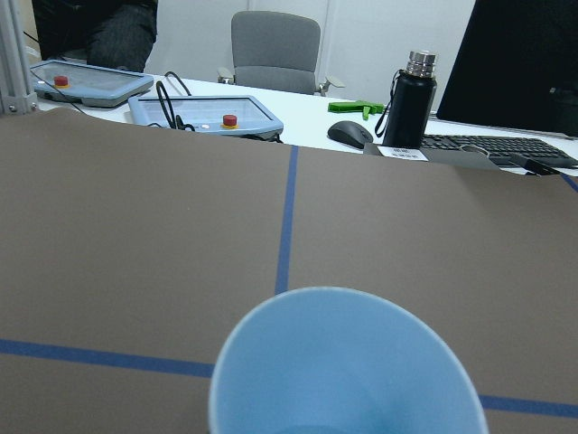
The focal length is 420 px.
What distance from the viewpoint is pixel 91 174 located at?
460mm

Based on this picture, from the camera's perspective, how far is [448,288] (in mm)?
364

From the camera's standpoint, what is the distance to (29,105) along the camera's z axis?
0.569m

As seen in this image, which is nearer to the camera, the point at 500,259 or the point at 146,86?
the point at 500,259

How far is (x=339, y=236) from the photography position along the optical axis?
0.414 metres

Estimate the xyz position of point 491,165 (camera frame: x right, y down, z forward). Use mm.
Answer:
(347, -87, 714)

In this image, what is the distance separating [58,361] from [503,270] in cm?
37.6

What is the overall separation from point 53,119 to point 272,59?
161.8 cm

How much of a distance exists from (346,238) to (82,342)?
24.6cm

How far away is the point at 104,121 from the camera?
1.945 feet

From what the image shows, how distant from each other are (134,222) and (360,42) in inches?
84.74

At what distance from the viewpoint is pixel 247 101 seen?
0.999 meters

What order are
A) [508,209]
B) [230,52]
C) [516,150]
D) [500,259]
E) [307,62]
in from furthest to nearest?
[230,52] > [307,62] > [516,150] > [508,209] > [500,259]

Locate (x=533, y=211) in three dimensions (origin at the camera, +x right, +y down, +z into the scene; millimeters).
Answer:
(302, -5, 515)

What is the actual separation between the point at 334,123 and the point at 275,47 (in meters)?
1.237

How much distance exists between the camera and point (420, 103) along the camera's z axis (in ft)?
2.343

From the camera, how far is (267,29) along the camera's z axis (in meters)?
1.967

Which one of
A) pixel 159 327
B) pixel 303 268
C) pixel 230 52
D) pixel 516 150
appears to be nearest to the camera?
pixel 159 327

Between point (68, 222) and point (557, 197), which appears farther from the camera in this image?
point (557, 197)

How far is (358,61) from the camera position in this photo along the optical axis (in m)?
2.301

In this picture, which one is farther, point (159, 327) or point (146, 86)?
point (146, 86)

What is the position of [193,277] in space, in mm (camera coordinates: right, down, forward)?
(-77, 50, 336)

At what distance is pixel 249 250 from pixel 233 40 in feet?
5.951
